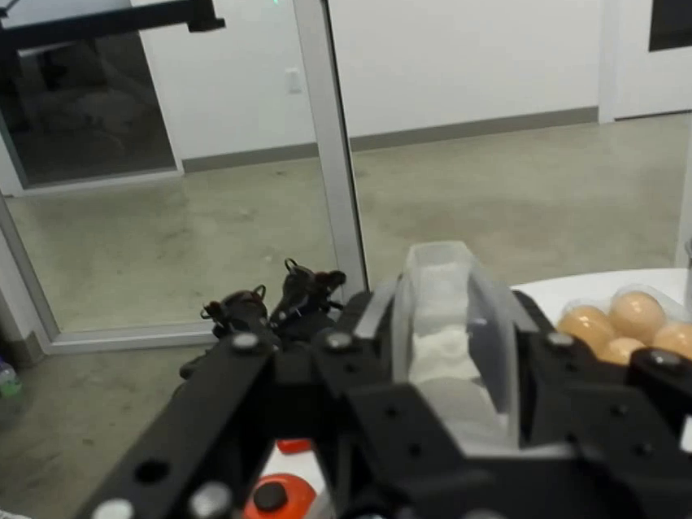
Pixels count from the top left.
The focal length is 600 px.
Question: what's the gap in depth from the spot at pixel x=74, y=68 to the spot at pixel x=409, y=124
Report lengths in m. Round it.
Answer: 0.5 meters.

Question: In this picture, how far from the camera is the spot at pixel x=132, y=67? Report lengths in m. Round it.
Answer: 3.0 meters.

Question: For the log: distance between the spot at pixel x=409, y=124 and the spot at pixel x=74, y=68? Report lengths in m. Round it.
Answer: 1.8 meters.

Question: Could you check which is nearer to the camera, the spot at pixel x=269, y=64 or the spot at pixel x=146, y=174?
Answer: The spot at pixel x=269, y=64.

Question: How far is the spot at pixel x=500, y=153 to the spot at pixel x=269, y=64? Report lengths in m. Round it.
Answer: 1.6 meters.

Question: Guess how far the spot at pixel x=500, y=153 is from the lens. Report lengths in m. Round it.
Answer: 3.3 meters.

